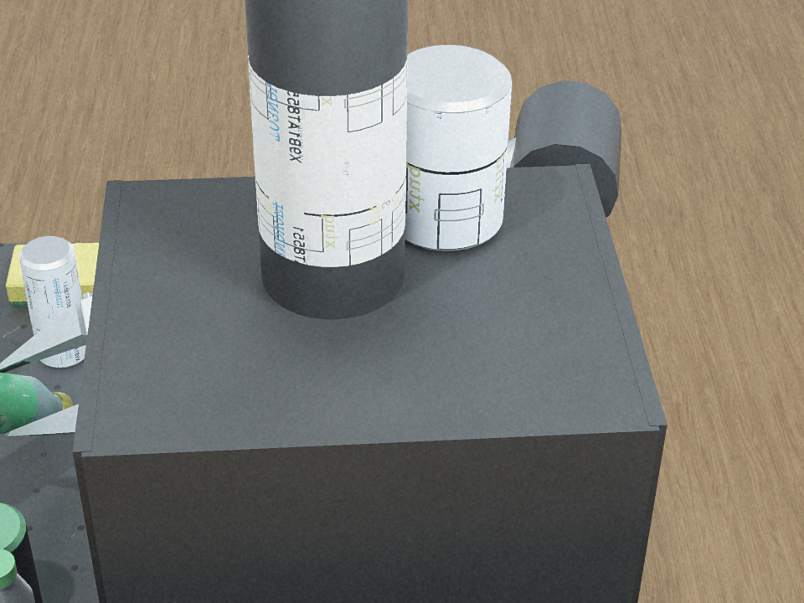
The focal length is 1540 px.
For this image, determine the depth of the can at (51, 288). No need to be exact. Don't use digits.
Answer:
Five feet
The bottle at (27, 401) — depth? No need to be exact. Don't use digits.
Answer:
Four feet
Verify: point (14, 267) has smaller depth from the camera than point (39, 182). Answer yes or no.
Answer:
Yes
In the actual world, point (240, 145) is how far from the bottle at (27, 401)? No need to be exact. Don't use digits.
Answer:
Seven feet
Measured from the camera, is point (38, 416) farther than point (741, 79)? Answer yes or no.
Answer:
No
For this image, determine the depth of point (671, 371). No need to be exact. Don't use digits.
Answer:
Ten feet
